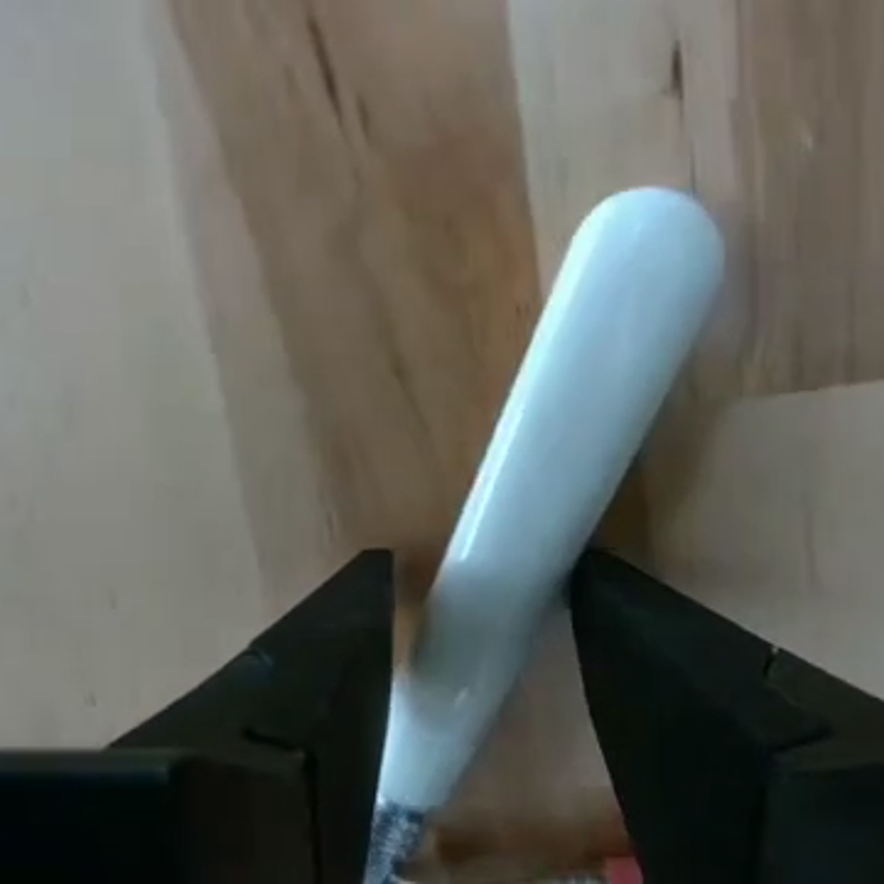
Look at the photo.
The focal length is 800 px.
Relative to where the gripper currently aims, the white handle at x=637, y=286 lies 1.6 cm right and 4.1 cm up.
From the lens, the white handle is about 9.4 cm away.
